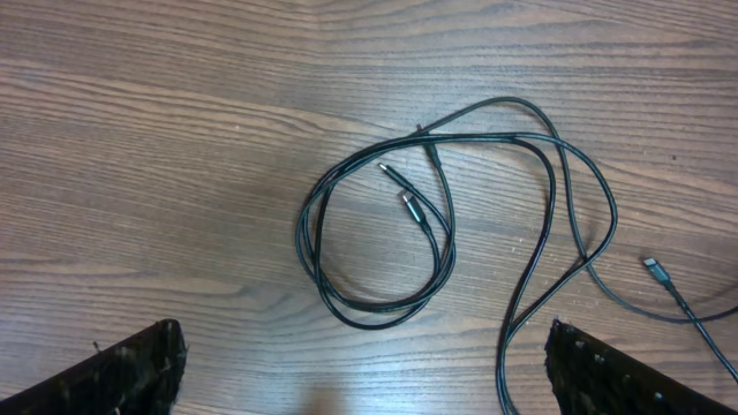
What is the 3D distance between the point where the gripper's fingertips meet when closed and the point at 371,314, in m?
0.258

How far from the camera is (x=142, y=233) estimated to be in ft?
1.086

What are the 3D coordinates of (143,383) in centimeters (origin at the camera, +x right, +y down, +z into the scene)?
(-4.8, 3.7, 7.9)

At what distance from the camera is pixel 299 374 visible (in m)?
0.348

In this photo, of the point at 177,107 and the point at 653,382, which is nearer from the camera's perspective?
the point at 653,382

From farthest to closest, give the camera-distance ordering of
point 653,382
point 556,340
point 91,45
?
point 91,45 → point 556,340 → point 653,382

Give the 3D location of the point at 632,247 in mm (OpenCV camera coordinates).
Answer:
(246, 37, 348)

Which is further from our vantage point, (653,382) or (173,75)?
(173,75)

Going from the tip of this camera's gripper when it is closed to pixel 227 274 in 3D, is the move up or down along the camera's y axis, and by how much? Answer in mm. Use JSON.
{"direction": "down", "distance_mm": 27}

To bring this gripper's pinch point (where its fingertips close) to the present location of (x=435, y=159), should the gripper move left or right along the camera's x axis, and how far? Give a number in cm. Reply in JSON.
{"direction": "right", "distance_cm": 5.8}

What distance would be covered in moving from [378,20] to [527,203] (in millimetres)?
209

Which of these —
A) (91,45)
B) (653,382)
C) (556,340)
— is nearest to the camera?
(653,382)

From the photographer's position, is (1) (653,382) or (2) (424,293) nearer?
(1) (653,382)

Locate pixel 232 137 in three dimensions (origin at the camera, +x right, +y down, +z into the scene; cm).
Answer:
(-12.0, -6.1, 32.5)

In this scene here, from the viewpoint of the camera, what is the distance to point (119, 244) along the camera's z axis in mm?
331

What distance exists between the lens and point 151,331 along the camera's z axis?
83mm

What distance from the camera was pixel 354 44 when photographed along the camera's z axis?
322 mm

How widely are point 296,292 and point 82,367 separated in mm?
278

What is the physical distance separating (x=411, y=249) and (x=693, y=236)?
268 millimetres

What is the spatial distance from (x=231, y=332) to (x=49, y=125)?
0.239m

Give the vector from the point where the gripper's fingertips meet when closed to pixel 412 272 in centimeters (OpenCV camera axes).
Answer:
(3.9, 2.5, 24.7)

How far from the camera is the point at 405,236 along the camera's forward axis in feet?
1.113

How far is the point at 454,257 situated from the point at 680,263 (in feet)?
0.716

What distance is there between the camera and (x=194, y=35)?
1.037ft

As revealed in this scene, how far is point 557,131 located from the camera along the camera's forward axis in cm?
33.5

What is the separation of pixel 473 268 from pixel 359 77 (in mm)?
199

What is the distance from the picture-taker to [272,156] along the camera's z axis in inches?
12.92
